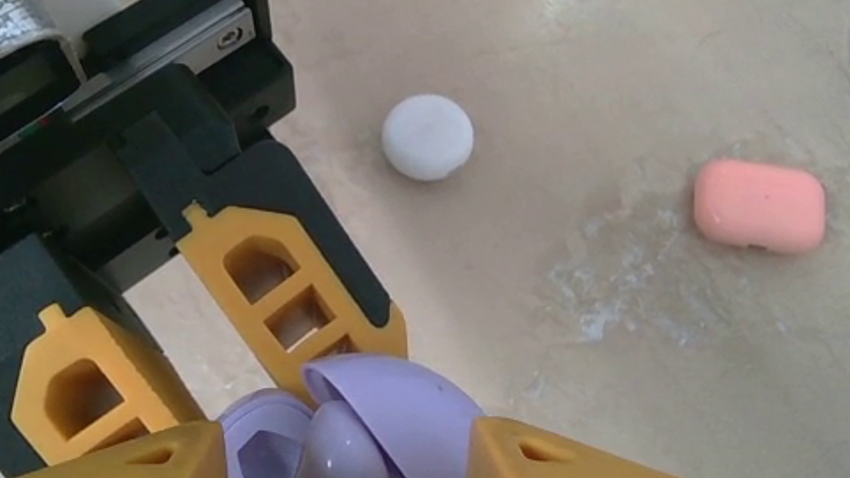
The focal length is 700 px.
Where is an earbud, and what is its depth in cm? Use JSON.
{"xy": [339, 471], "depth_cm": 9.8}
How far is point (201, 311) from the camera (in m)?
0.37
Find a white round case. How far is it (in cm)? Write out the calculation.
Pixel: (425, 136)
Edges: (381, 137), (473, 137)
Apparent size = 473 - 381 = 92 px
Actual size ≈ 5.0 cm
Distance from the camera = focal length · actual size / apparent size = 700 · 5.0 / 92 = 38.0 cm
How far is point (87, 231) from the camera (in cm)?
13.5
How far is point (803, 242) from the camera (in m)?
0.34
